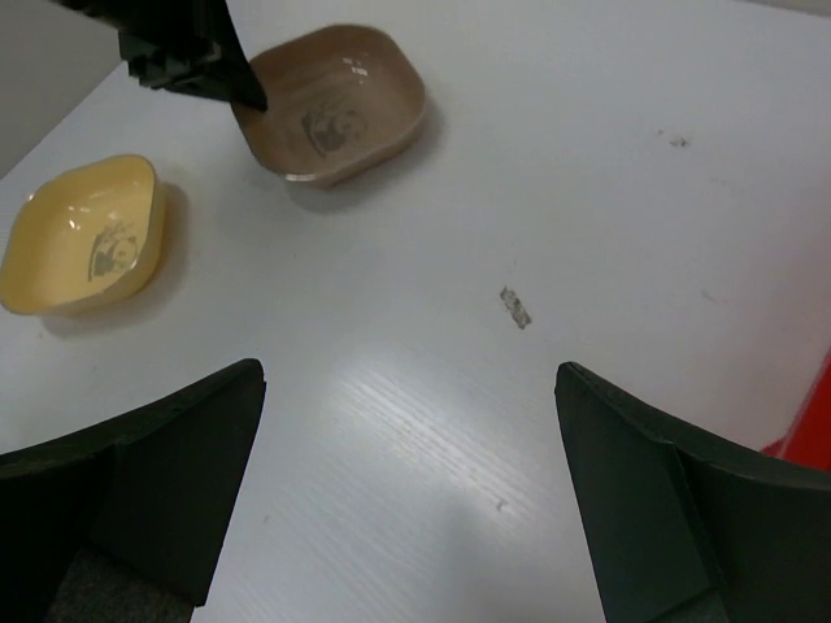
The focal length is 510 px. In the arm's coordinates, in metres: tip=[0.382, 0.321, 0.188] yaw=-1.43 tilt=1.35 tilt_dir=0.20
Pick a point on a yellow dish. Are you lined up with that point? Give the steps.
Yellow dish: pixel (85, 240)
Where the gripper would land if it went straight down: (491, 470)
Offset right in the image: about -0.355 m
Offset up in the image: about 0.210 m
Image right, in the arm's axes = (cos(yaw), sin(yaw)) = (cos(-1.43), sin(-1.43)) = (0.140, -0.990)
Image up, in the arm's axes = (-sin(yaw), cos(yaw)) = (0.990, 0.140)
Move = offset right * image right + offset up * image up = -0.355 * (0.140, -0.990) + 0.210 * (0.990, 0.140) = (0.158, 0.381) m
Target = tip + move = (0.382, 0.321) + (0.158, 0.381) = (0.540, 0.702) m
Length of the move = sqrt(0.158^2 + 0.381^2) = 0.412 m
Lined up (within 0.02 m)? 0.412 >= 0.02, so no
